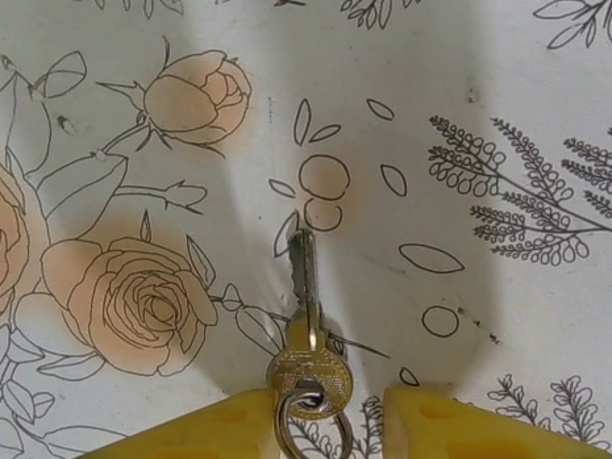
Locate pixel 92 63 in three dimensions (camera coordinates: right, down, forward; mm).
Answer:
(-38, -30, 92)

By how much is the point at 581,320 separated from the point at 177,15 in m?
0.087

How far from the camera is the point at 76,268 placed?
0.098m

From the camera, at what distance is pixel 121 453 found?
70mm

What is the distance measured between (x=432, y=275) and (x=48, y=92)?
0.250 ft

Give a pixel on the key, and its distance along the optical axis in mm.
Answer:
(306, 297), 92 mm

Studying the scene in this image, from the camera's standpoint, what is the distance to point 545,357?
88 mm

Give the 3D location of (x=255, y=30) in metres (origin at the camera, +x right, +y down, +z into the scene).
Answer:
(-0.008, -0.034, 0.087)

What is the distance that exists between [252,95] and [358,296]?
40 mm

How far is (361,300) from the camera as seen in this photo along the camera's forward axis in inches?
3.57

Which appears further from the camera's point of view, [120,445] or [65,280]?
[65,280]

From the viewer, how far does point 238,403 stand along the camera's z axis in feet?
0.276

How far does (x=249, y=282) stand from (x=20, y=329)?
47mm

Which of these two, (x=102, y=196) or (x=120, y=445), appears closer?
(x=120, y=445)

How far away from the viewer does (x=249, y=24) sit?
8.7cm

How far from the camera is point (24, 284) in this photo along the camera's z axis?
0.327 ft

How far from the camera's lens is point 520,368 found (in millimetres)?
88
